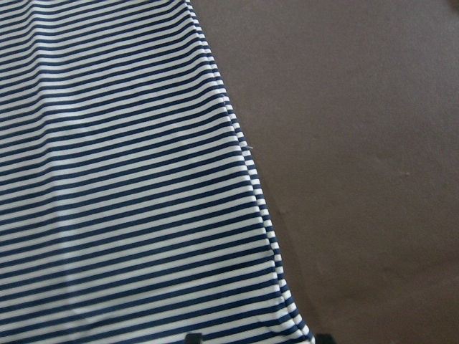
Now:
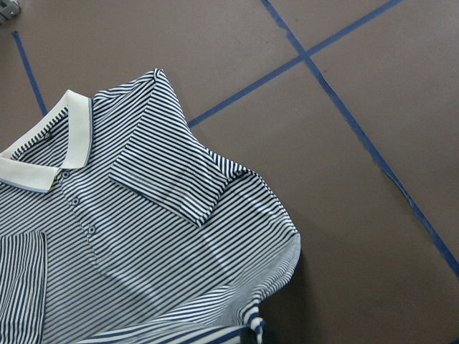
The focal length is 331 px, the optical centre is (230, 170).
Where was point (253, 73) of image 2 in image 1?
out of view
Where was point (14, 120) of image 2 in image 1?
out of view
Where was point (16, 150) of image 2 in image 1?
out of view
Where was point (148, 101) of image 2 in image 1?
out of view
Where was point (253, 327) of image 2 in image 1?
moved
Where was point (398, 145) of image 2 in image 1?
out of view
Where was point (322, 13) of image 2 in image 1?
out of view
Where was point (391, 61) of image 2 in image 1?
out of view
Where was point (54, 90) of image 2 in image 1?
out of view
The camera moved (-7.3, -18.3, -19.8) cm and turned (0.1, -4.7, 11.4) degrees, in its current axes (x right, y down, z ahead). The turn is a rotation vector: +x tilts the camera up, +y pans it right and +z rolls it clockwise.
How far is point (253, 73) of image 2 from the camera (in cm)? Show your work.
Match in image 1: out of view, so can't triangulate
Estimated depth ≈ 49.0 cm
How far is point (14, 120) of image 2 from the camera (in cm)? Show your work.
Match in image 1: out of view, so can't triangulate
Estimated depth ≈ 56.1 cm
